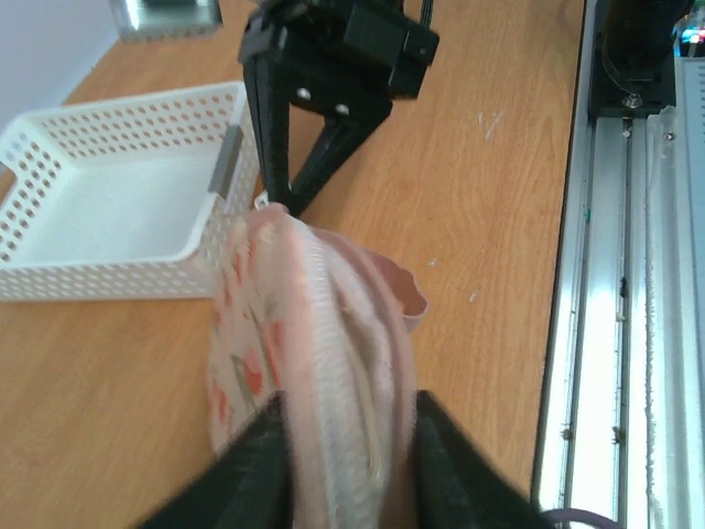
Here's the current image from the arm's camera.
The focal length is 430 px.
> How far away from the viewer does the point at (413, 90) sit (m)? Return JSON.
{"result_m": 0.198}
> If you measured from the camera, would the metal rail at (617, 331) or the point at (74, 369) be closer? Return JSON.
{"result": "metal rail at (617, 331)"}
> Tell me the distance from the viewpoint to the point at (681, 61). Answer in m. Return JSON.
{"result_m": 0.421}
